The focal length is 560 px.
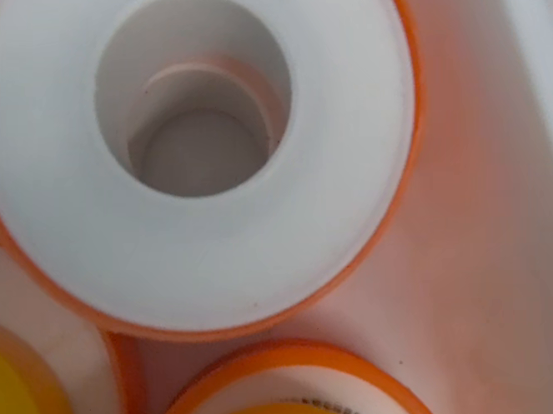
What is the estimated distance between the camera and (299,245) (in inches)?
3.26

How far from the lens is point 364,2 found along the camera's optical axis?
8.8cm

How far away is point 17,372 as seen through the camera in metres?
0.092

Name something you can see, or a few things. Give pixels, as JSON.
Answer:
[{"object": "shallow white plastic storage box", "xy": [537, 142]}]

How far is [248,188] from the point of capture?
0.084m

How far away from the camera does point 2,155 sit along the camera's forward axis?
0.275 feet

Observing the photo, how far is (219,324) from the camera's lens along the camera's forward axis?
0.081 m

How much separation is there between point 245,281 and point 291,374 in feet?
0.101

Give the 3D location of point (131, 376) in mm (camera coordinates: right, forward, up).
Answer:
(-29, 112, -32)

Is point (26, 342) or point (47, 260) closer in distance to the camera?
point (47, 260)

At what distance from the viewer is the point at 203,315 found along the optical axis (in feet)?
0.267

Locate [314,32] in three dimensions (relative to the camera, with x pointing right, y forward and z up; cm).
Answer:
(0.6, 8.8, 2.5)

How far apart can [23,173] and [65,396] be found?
41 mm

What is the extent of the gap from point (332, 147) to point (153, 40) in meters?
0.035

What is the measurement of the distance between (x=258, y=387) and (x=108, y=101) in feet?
0.178

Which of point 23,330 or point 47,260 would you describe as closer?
point 47,260

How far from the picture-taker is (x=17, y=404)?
9.0 cm
